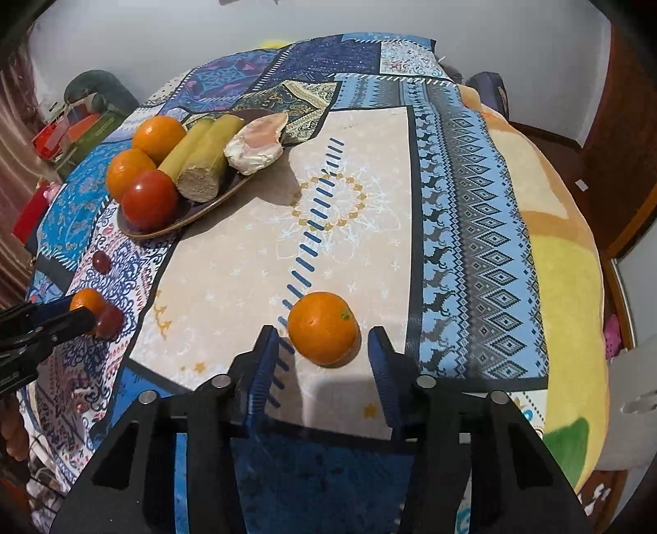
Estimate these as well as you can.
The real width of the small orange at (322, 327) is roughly 3.1 cm.
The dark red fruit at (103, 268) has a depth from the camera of 17.5 cm.
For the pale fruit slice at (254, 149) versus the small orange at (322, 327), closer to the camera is the small orange.
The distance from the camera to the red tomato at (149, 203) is 15.2 cm.
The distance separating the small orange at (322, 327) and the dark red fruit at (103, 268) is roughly 21.9 cm.
